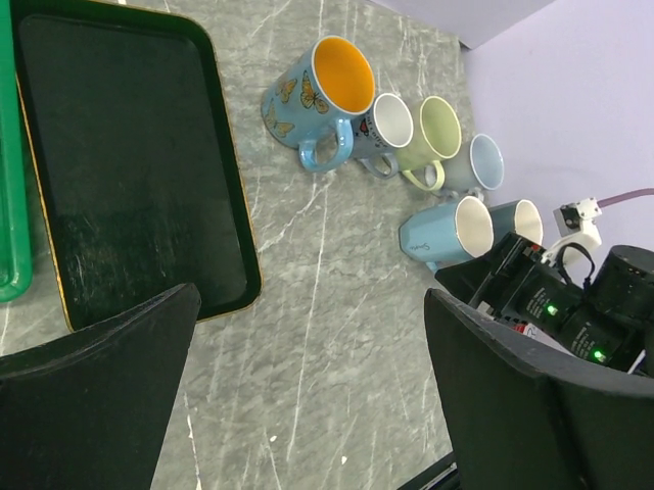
the black tray seen at (123, 163) depth from viewpoint = 38.1 cm
the spot at (504, 32) distance from viewpoint = 73.9 cm
foreground pick, the spot at (150, 173) vs the spot at (322, 322) = the spot at (150, 173)
the butterfly mug seen at (307, 97) distance from lens = 40.9 cm
the spot at (452, 424) vs the spot at (162, 99) nearer = the spot at (452, 424)
the spot at (485, 106) distance from lens = 78.3 cm
